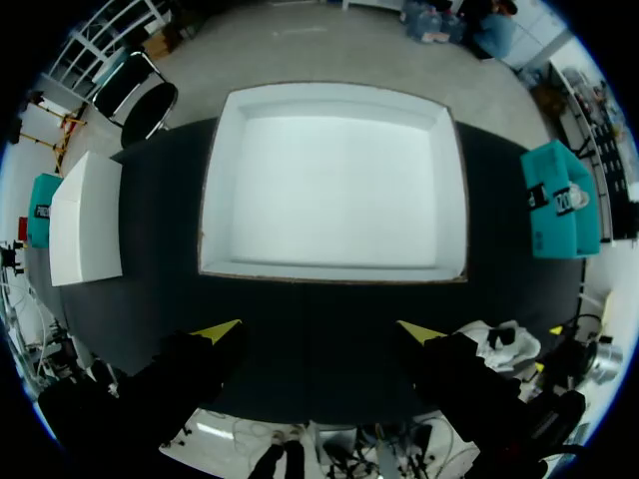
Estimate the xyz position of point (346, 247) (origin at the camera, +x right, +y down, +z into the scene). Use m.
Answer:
(0.042, 0.004, 0.347)

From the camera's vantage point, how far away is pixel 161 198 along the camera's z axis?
1.150ft

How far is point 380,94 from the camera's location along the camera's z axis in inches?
10.08

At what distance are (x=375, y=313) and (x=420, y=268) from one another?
0.371 ft

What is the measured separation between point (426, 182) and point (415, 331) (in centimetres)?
34.1

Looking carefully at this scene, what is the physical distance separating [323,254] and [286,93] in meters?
0.28

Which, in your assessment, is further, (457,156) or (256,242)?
(256,242)

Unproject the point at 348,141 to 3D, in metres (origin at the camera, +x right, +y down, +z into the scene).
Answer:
(0.050, -0.190, 0.349)

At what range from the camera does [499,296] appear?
1.141 ft

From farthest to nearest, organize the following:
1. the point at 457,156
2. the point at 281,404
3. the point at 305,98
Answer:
the point at 281,404 → the point at 305,98 → the point at 457,156

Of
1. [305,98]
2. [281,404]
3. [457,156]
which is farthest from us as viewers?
[281,404]

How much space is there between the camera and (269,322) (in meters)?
0.35

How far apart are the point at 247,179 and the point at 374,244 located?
0.827ft

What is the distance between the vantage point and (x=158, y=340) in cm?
35.0

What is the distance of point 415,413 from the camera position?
0.35 metres

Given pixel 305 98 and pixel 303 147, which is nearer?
pixel 305 98

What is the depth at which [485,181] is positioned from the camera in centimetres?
35.0

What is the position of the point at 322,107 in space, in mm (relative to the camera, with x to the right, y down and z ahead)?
(3, -245, 316)

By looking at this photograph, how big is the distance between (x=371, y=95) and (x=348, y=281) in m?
0.28

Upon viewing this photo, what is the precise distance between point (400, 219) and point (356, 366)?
0.28 meters

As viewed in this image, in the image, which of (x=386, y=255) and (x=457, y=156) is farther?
(x=386, y=255)

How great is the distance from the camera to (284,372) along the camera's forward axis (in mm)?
348

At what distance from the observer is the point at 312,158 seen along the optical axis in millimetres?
349
